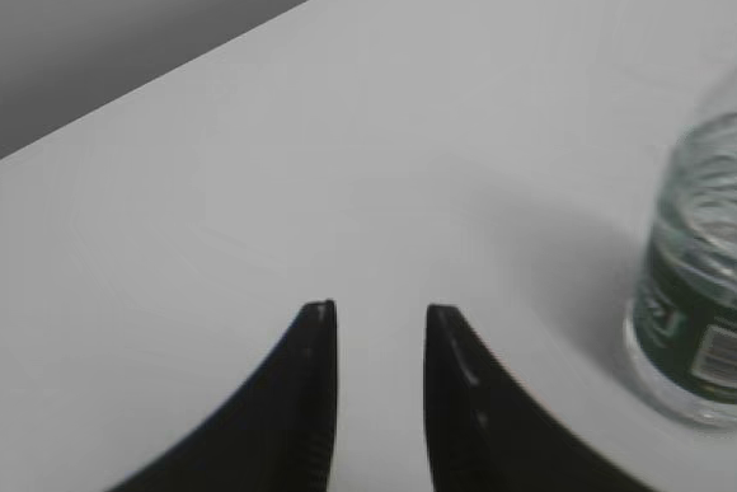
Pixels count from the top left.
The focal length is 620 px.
How far is the bottle from where the fingertips are?
=> 0.102 m
